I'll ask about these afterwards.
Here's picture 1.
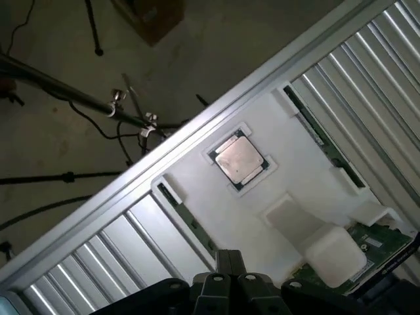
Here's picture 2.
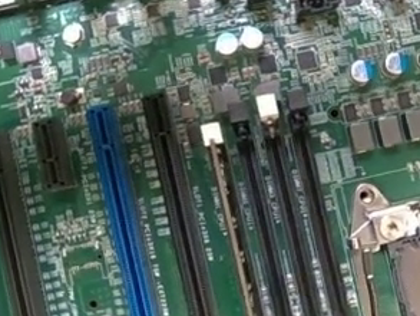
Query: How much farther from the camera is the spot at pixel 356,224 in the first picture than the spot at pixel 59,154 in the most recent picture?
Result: 69 millimeters
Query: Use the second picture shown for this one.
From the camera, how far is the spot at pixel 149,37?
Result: roughly 214 millimeters
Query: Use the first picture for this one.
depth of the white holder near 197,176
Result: roughly 292 millimeters
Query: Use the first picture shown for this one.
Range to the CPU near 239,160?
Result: roughly 278 millimeters
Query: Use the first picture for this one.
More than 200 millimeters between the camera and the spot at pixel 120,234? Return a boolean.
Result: true
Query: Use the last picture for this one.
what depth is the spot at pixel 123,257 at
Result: roughly 203 millimeters
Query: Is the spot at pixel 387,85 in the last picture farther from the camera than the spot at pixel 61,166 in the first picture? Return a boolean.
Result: false
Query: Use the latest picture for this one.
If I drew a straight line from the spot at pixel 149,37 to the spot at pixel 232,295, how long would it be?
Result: roughly 101 millimeters
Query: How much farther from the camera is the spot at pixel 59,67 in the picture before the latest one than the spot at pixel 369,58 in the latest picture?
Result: 947 millimeters
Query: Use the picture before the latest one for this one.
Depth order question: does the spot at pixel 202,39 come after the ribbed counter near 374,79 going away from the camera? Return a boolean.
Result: true
